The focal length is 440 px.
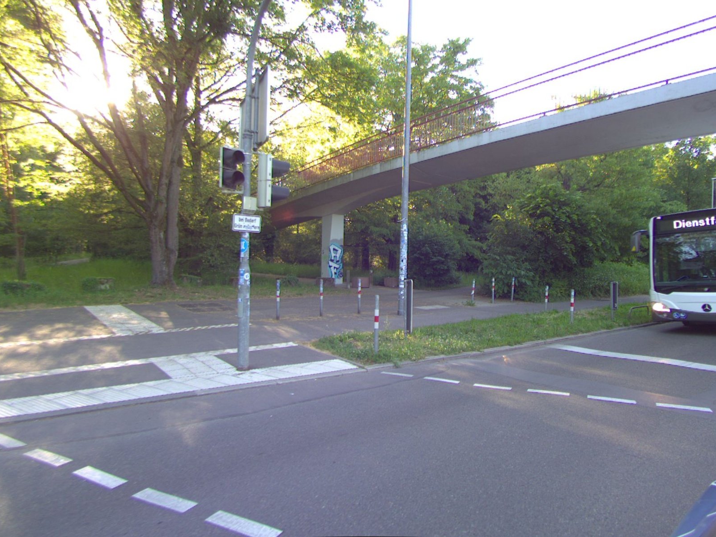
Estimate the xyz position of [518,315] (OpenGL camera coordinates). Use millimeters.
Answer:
(4466, -1263, -12220)

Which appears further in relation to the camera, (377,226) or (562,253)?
(377,226)

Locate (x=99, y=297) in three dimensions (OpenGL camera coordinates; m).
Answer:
(-8.18, -0.87, -14.30)

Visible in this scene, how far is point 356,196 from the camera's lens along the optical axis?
73.3ft

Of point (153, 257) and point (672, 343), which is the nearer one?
point (672, 343)

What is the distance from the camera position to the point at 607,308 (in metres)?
14.7

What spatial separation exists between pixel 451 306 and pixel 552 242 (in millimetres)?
7244

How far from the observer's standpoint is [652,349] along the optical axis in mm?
8304

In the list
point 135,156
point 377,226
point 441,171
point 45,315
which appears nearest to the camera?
point 45,315

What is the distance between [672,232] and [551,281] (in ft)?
27.8

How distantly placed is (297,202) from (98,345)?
59.1 ft

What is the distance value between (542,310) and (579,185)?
1268 cm

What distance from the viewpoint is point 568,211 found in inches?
765

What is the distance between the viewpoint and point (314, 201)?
2430 centimetres

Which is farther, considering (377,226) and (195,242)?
(377,226)

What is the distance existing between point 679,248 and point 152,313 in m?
14.3

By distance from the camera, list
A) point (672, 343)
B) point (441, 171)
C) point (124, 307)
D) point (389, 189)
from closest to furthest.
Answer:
1. point (672, 343)
2. point (124, 307)
3. point (441, 171)
4. point (389, 189)

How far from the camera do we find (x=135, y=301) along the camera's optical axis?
43.8ft

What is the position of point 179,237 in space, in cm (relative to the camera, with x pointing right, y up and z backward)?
(-791, 133, -1991)

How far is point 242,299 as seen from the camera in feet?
48.3

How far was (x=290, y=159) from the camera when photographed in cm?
650

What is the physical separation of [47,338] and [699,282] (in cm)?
1384

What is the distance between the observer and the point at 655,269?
1114 centimetres
